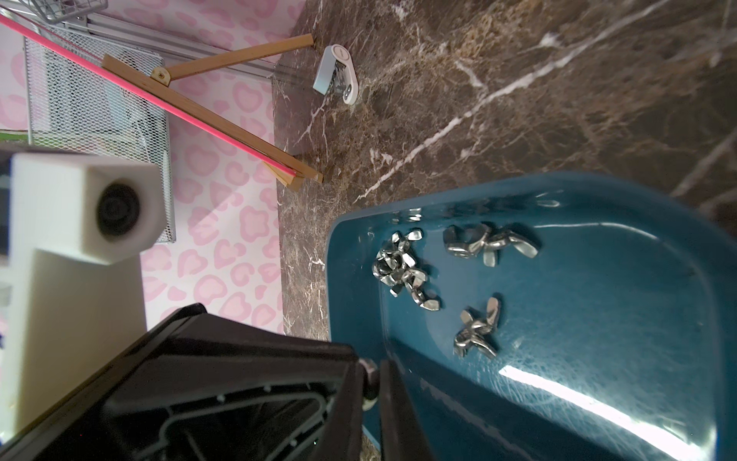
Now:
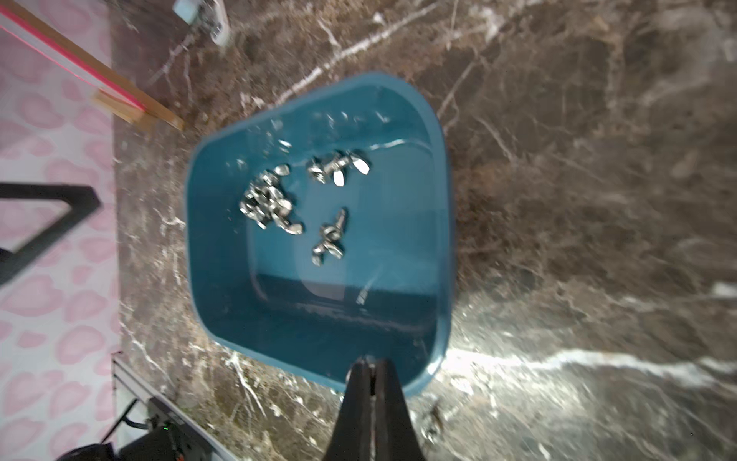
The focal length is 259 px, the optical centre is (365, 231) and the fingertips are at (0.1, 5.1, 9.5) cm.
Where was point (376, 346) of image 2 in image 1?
out of view
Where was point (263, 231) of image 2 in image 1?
[395, 299]
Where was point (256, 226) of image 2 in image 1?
[388, 292]
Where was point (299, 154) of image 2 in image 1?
[434, 222]
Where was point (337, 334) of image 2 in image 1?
[482, 452]
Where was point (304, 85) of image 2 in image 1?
[438, 138]
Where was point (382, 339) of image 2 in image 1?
out of view
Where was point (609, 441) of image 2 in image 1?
out of view
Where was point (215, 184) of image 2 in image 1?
[349, 252]
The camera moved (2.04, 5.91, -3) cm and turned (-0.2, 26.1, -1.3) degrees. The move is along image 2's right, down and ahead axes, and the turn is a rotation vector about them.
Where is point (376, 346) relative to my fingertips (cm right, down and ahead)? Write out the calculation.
Match in image 1: out of view, so can't triangulate
Depth by eye ≈ 18.9 cm
Right of the camera ≈ 0.8 cm
Down from the camera ≈ 7.8 cm
Offset = (right, down, depth) − fingertips = (0.8, 7.8, 18.9) − (0.1, 5.1, 9.5) = (0.7, 2.7, 9.4) cm
Between the fingers? no
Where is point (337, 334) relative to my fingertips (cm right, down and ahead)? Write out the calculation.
Match in image 1: (482, 452)
Lens distortion: small
Corrected for the turn = (482, 452) rotated by (0.2, -26.1, 1.3) degrees = (352, 433)
Parallax in y = 433 − 334 = 99 px
Pixels from centre = 433 − 231 = 202 px
Depth = (focal length × move down − pixels from centre × move ahead) ÷ parallax = (259 × 5.91 − 202 × (-3)) ÷ 99 = (1530.69 − (-606)) ÷ 99 = 2136.69 ÷ 99 = 21.6 cm
Right of the camera ≈ -2.3 cm
Down from the camera ≈ 8.1 cm
Offset = (right, down, depth) − fingertips = (-2.3, 8.1, 21.6) − (0.1, 5.1, 9.5) = (-2.4, 3.0, 12.1) cm
Between the fingers? no
